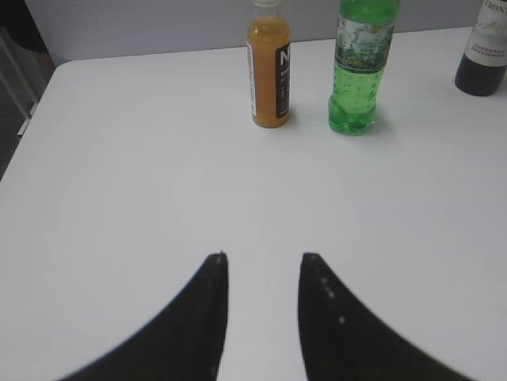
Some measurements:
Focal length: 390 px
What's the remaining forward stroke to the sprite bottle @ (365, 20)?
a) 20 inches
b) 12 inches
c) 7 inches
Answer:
b
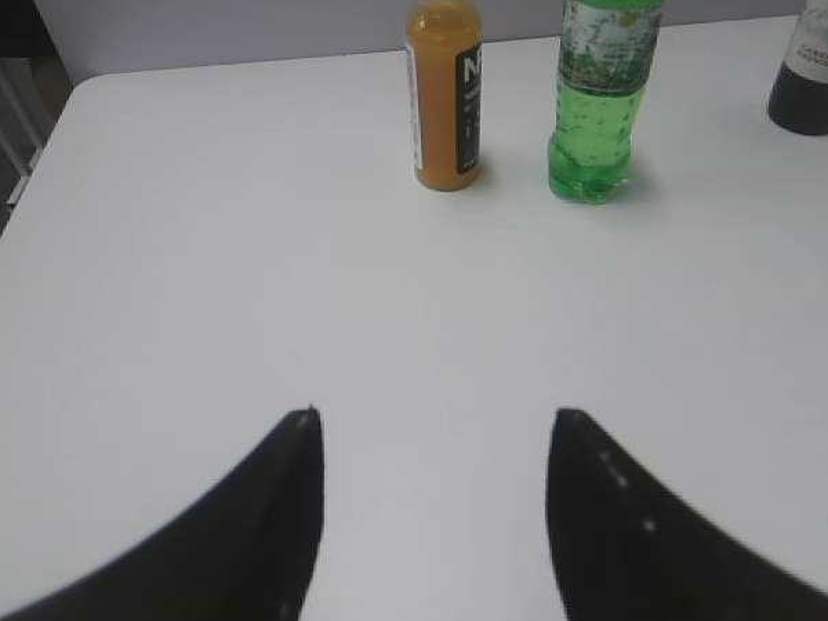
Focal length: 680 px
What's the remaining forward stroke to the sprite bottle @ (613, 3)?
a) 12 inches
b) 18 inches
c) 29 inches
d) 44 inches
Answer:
a
